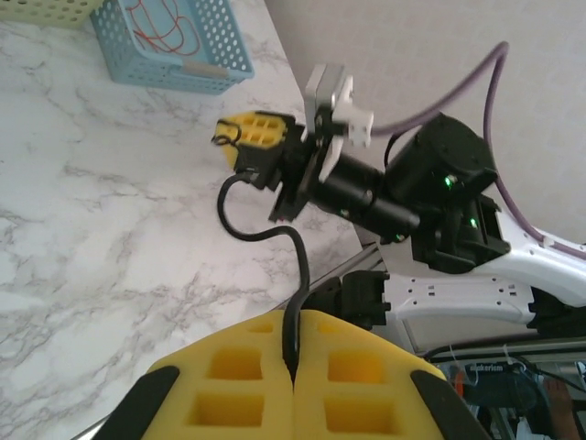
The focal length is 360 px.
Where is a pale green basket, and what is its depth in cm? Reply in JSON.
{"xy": [68, 18], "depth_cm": 43.0}
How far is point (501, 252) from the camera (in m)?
0.343
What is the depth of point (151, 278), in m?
0.433
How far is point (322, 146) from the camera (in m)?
0.278
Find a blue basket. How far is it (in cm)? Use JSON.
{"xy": [149, 66], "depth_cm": 45.8}
